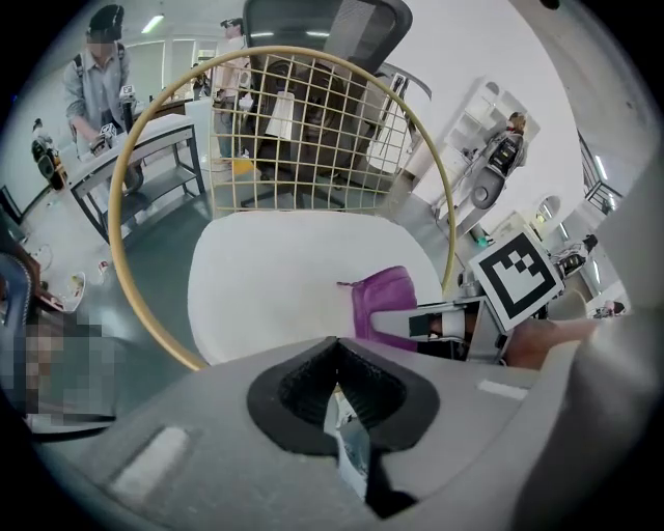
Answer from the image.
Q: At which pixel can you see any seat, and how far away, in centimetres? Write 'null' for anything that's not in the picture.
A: (281,279), 19.8 centimeters
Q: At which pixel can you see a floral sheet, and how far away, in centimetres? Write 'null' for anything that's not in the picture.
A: null
